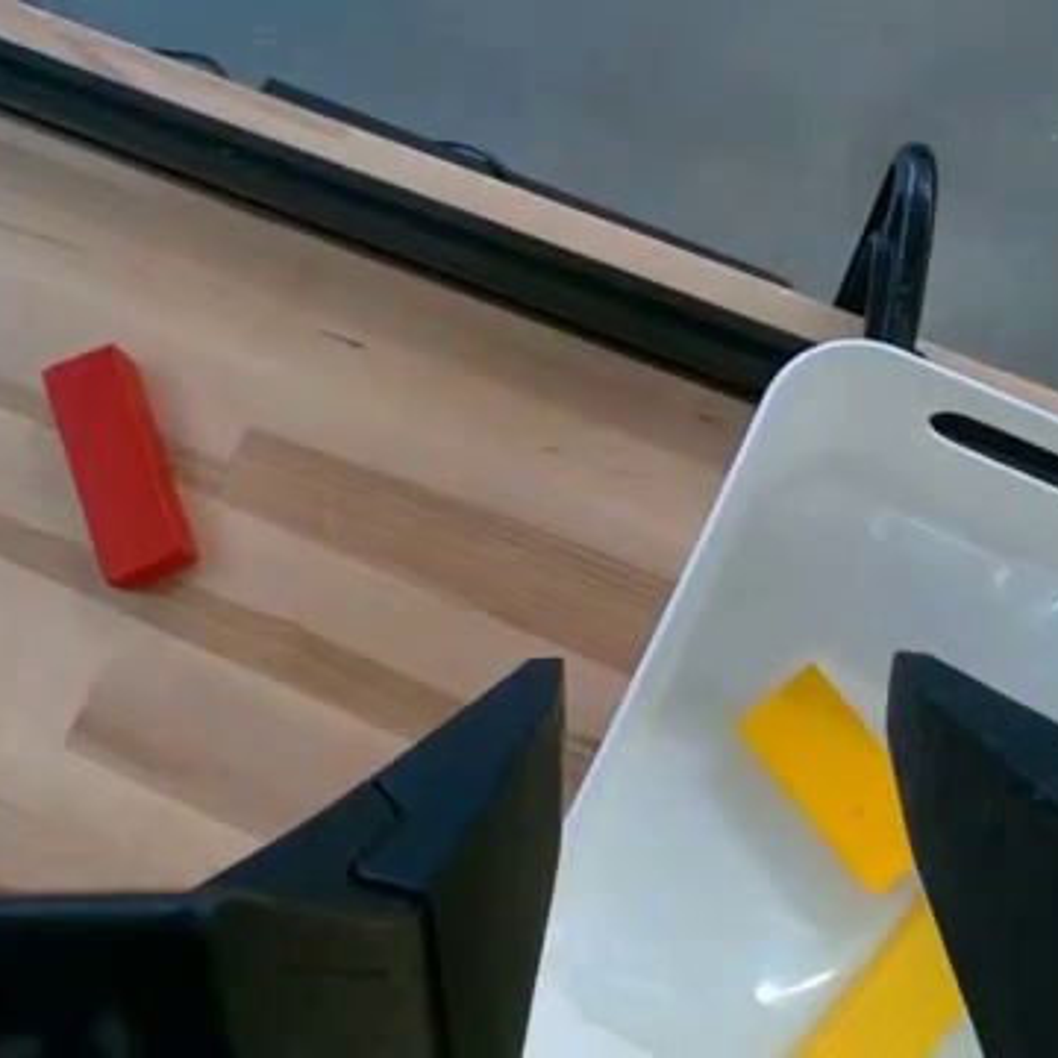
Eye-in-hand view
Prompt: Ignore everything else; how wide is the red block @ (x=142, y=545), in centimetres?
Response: 2.8 centimetres wide.

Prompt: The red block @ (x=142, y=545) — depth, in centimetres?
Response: The camera is 29.4 centimetres from the red block @ (x=142, y=545).

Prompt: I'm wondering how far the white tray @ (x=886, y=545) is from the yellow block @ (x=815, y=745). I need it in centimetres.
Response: They're about 7.0 centimetres apart.

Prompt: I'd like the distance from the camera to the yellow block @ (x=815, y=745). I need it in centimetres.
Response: Maybe 28.1 centimetres.

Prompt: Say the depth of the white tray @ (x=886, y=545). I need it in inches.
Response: It's about 12.1 inches away.

